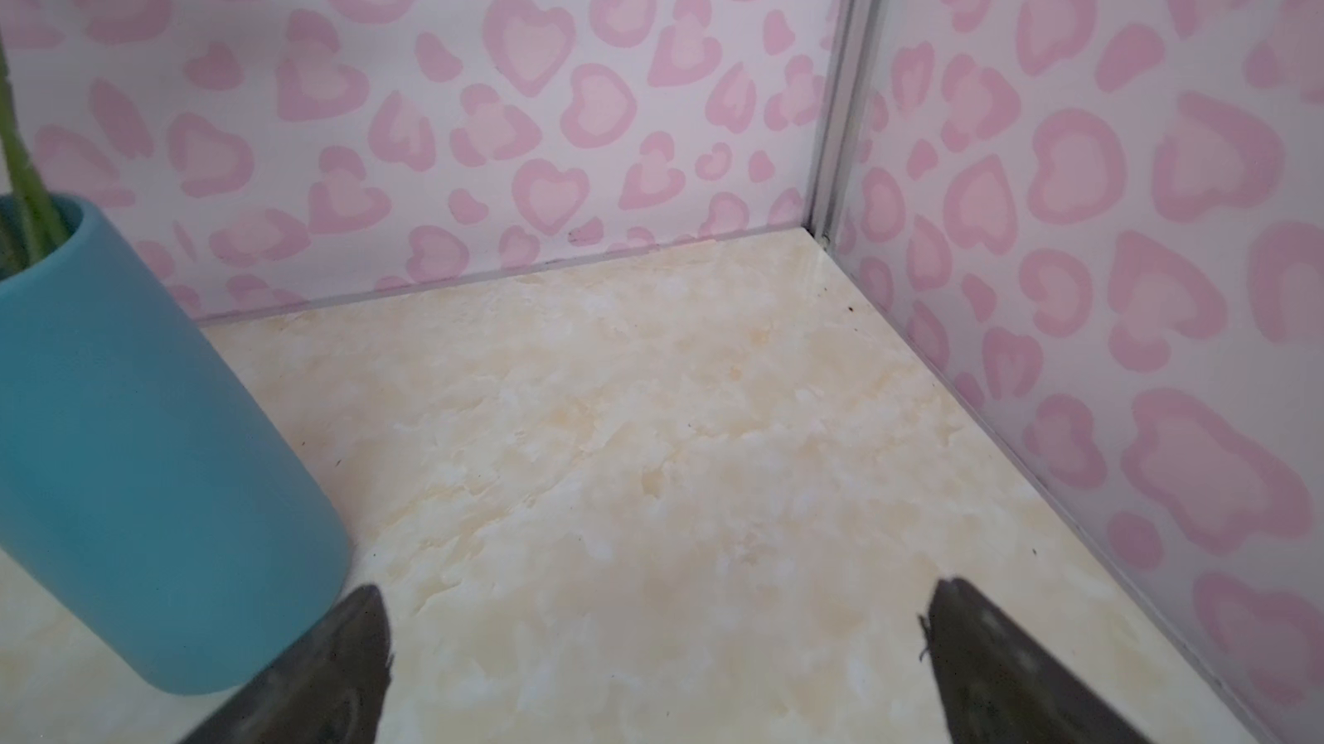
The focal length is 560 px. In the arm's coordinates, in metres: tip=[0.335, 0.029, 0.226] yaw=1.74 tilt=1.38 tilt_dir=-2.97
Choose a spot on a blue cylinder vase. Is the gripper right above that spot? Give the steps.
Blue cylinder vase: pixel (58, 396)
Spot straight below the gripper: below the picture
Offset right in the picture ≈ -0.187 m
Offset up in the picture ≈ 0.079 m
Picture right, in the arm's axes = (cos(yaw), sin(yaw)) = (cos(1.74), sin(1.74)) = (-0.168, 0.986)
Picture up, in the arm's axes = (-sin(yaw), cos(yaw)) = (-0.986, -0.168)
Move = offset right × picture right + offset up × picture up = -0.187 × (-0.168, 0.986) + 0.079 × (-0.986, -0.168) = (-0.046, -0.198) m
New position = tip + move = (0.335, 0.029) + (-0.046, -0.198) = (0.289, -0.169) m
Length of the move = √((-0.046)² + (-0.198)²) = 0.203 m
Lined up (within 0.02 m)? 0.203 ≥ 0.02, so no
